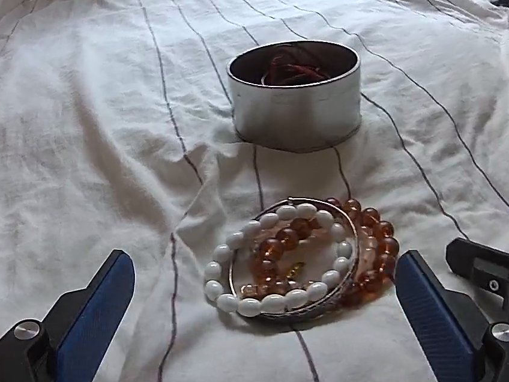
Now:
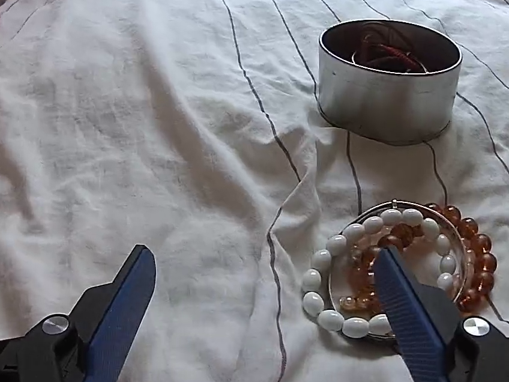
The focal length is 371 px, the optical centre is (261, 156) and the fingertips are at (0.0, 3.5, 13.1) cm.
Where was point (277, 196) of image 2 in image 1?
[185, 204]
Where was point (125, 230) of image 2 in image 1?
[58, 242]
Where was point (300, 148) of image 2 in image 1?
[202, 161]
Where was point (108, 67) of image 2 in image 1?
[49, 110]
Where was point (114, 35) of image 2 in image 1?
[56, 82]
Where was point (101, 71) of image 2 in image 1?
[43, 114]
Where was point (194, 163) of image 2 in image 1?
[116, 184]
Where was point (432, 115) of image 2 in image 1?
[335, 120]
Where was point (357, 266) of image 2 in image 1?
[256, 257]
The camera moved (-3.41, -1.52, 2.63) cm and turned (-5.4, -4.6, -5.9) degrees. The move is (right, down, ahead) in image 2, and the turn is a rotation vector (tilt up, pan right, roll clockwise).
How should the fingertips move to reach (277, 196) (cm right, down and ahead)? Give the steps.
Same point in image 1: (185, 204)
Lens distortion: small
Without the rotation = (185, 204) rotated by (5.4, 4.6, 5.9) degrees = (213, 162)
Disparity in x = 213 − 277 = -64 px
Pixels from centre = 213 − 261 = -48 px
Depth = (focal length × move right − pixels from centre × move ahead) / disparity = (371 × (-3.41) − (-48) × 2.63) / (-64) = (-1265.11 − (-126.24)) / (-64) = -1138.87 / (-64) = 17.8 cm
Right of the camera = (x − centre x) × depth / focal length = (277 − 261) × 17.8 / 371 = 0.8 cm
Down from the camera = (y − centre y) × depth / focal length = (196 − 156) × 17.8 / 371 = 1.9 cm
Offset = (right, down, depth) − fingertips = (0.8, 1.9, 17.8) − (0.0, 3.5, 13.1) = (0.8, -1.6, 4.7) cm
Between the fingers? no
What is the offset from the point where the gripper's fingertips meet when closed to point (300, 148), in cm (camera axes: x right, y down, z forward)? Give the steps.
Same point in image 1: (202, 161)
Lens distortion: small
Without the rotation = (202, 161) rotated by (5.4, 4.6, 5.9) degrees = (234, 122)
Disparity in x = 234 − 300 = -66 px
Pixels from centre = 234 − 261 = -27 px
Depth = (focal length × move right − pixels from centre × move ahead) / disparity = (371 × (-3.41) − (-27) × 2.63) / (-66) = (-1265.11 − (-71.01)) / (-66) = -1194.1 / (-66) = 18.1 cm
Right of the camera = (x − centre x) × depth / focal length = (300 − 261) × 18.1 / 371 = 1.9 cm
Down from the camera = (y − centre y) × depth / focal length = (148 − 156) × 18.1 / 371 = -0.4 cm
Offset = (right, down, depth) − fingertips = (1.9, -0.4, 18.1) − (0.0, 3.5, 13.1) = (1.9, -3.9, 5.0) cm
Between the fingers? no
